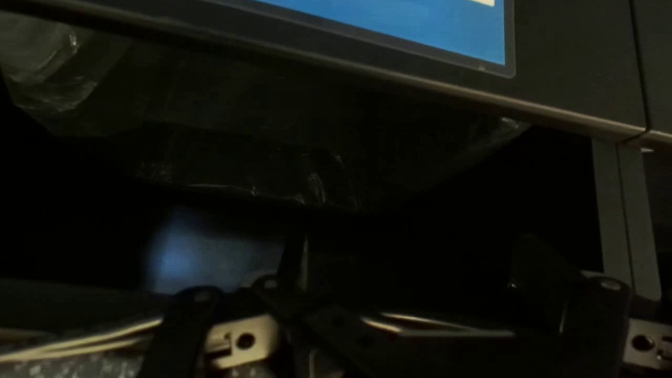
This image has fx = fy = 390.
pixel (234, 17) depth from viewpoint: 0.180 meters
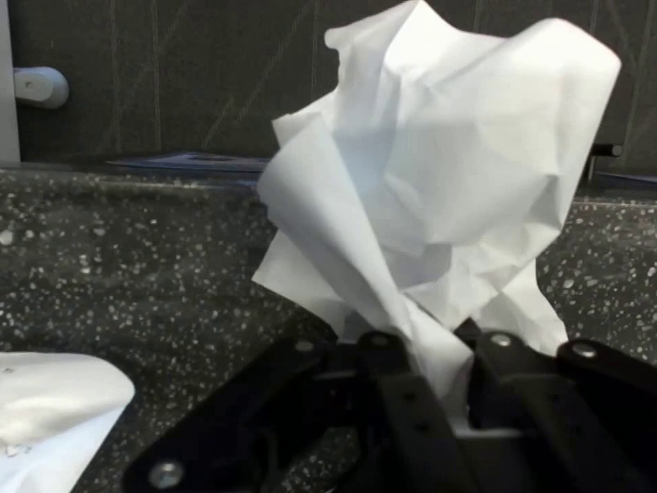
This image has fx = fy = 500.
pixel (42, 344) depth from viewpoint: 0.190 meters
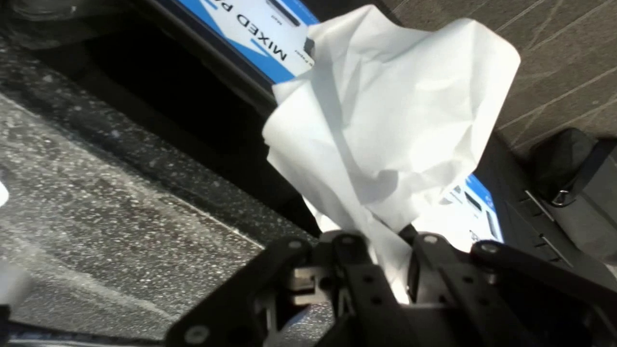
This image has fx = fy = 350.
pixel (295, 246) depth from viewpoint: 0.121 meters
